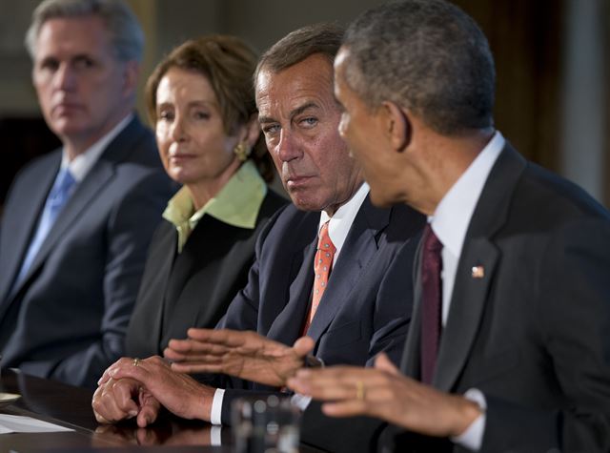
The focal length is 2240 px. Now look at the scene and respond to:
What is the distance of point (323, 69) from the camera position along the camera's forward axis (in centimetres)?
539

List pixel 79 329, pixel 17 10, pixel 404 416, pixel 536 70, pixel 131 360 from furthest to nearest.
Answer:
1. pixel 17 10
2. pixel 536 70
3. pixel 79 329
4. pixel 131 360
5. pixel 404 416

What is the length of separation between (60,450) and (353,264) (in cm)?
147

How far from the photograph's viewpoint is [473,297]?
3.78 meters

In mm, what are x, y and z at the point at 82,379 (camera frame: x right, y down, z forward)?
(-718, 492, 7242)

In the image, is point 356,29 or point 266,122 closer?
point 356,29

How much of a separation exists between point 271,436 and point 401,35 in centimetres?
100

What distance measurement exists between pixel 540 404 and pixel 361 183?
5.77ft

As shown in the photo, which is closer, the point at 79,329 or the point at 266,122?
the point at 266,122

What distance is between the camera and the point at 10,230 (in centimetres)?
901

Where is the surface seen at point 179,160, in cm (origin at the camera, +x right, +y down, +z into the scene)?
(-39, -20, 699)

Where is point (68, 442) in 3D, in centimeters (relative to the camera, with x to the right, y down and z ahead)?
(-45, 41, 424)

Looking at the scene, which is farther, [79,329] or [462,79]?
[79,329]

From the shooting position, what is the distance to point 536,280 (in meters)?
3.64

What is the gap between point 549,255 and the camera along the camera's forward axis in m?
3.61

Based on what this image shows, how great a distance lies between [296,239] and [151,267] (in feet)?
5.06

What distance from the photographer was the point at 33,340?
25.5 ft

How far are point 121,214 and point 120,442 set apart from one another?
11.6 ft

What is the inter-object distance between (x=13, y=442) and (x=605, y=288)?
1295 millimetres

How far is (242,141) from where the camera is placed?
702cm

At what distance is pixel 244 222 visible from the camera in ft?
21.9

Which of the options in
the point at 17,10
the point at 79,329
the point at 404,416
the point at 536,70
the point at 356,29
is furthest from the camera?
the point at 17,10

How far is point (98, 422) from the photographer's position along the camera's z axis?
4.78 m
